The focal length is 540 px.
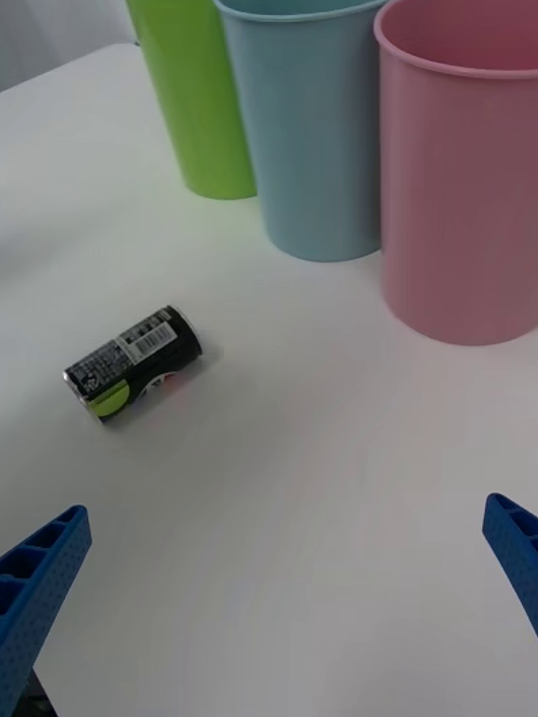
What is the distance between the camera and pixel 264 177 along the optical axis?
1.639 ft

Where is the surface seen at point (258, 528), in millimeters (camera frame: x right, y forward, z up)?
(-7, 367, -117)

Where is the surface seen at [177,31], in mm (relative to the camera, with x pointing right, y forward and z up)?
(-83, 486, 297)

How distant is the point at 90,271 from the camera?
0.57 metres

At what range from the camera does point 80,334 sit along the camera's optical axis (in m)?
0.52

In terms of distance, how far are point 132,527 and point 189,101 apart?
0.41 meters

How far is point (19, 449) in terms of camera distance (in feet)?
1.44

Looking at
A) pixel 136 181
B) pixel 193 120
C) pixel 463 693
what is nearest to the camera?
pixel 463 693

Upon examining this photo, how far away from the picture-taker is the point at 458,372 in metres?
0.43

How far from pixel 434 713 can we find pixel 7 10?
1719mm

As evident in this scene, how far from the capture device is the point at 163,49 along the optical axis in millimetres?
507

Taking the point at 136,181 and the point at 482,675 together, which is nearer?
the point at 482,675

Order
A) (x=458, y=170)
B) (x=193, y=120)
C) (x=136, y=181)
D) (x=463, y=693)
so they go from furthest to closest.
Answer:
1. (x=136, y=181)
2. (x=193, y=120)
3. (x=458, y=170)
4. (x=463, y=693)

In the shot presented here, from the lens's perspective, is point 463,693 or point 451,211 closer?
point 463,693

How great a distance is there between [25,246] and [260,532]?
0.45 m

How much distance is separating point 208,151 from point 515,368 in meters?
0.38

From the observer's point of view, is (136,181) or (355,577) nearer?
(355,577)

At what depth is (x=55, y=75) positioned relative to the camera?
3.105 ft

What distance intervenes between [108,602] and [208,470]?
110mm

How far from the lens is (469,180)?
1.078ft

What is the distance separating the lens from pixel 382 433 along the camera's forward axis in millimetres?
401

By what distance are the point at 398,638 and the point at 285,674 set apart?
70mm

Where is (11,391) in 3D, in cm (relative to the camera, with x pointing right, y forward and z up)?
(-23.0, 48.1, -2.9)
